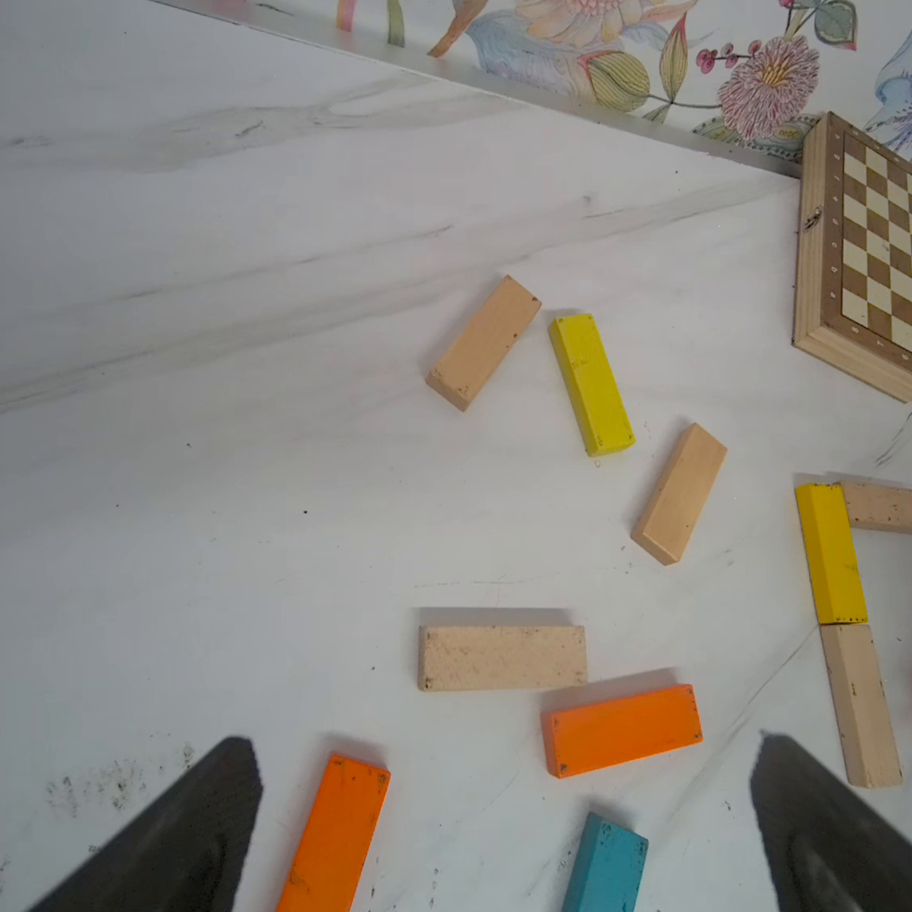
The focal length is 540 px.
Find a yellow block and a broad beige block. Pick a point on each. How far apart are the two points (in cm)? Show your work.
Yellow block: at (576, 336), depth ~ 35.0 cm
Broad beige block: at (470, 655), depth ~ 27.0 cm
Offset in the image plane ~ 17.9 cm
Depth offset = 35.0 - 27.0 = 8.0 cm
Distance = sqrt(offset in the image plane**2 + depth offset**2) = sqrt(17.9**2 + 8.0**2) = 19.6 cm
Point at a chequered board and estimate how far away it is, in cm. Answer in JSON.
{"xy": [885, 277], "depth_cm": 45.1}
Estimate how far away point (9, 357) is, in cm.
25.7
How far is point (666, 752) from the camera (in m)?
0.302
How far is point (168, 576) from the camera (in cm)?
25.1
